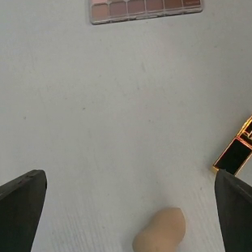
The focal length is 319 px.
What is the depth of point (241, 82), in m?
0.33
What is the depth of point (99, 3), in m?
0.37
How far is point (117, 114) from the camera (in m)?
0.34
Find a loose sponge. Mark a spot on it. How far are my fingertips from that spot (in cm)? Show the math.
Where the fingertips would meet: pixel (129, 179), depth ≈ 14.9 cm
Loose sponge: pixel (159, 239), depth ≈ 27.1 cm
Ahead = object depth − fingertip depth = 27.1 − 14.9 = 12.2 cm
Right of the fingertips ≈ 2.0 cm
Down from the fingertips ≈ 6.5 cm
Total distance = √(ahead² + right² + down²) = √(12.2² + 2.0² + 6.5²) = 14.0 cm
